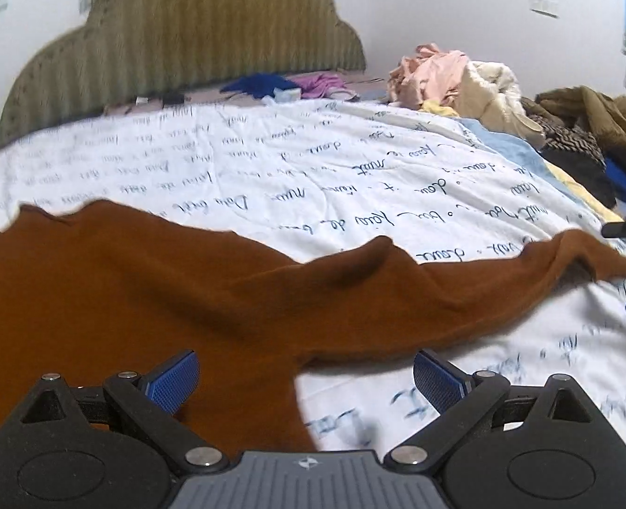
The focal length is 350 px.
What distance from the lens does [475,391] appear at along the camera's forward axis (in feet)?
0.269

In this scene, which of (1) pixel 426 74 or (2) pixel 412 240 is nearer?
(2) pixel 412 240

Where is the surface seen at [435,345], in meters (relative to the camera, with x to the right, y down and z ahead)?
(0.078, 0.057, 0.208)

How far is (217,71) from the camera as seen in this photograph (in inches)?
52.45

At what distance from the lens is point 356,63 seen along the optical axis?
2.019 metres

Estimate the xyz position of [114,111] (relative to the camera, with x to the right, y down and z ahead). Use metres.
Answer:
(-0.655, -0.482, 0.965)

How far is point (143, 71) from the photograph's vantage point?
107.0cm

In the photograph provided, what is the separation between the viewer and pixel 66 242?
0.887 ft

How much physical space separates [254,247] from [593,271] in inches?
12.79

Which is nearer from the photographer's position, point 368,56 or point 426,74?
point 426,74

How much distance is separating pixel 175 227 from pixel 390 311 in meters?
0.200

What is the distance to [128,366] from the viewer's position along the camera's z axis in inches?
7.08

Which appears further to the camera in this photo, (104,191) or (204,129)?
(204,129)

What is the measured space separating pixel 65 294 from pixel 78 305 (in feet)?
0.070

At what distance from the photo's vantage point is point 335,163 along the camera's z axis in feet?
1.483

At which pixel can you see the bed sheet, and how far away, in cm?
[264,168], 43.2 cm

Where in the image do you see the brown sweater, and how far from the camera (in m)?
(91,295), 0.221 m

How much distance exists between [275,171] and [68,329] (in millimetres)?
301

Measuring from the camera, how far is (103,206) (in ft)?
0.999
